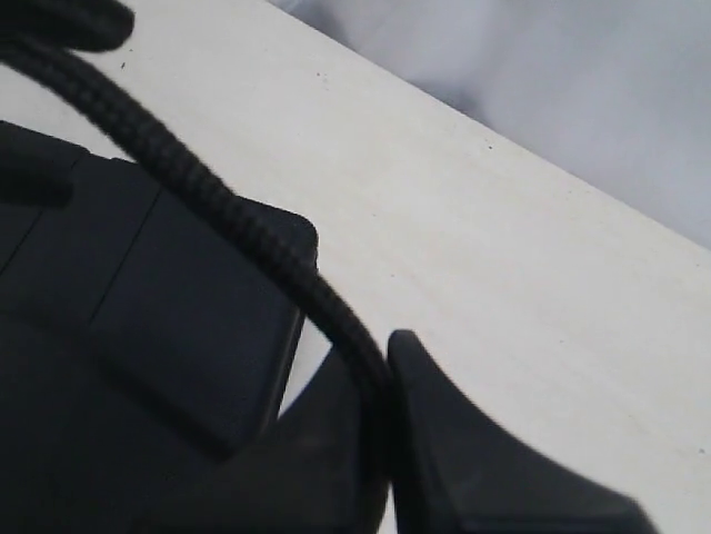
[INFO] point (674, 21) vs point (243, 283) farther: Point (674, 21).
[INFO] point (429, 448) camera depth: 7.2 centimeters.
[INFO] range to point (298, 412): 8.6 centimeters.
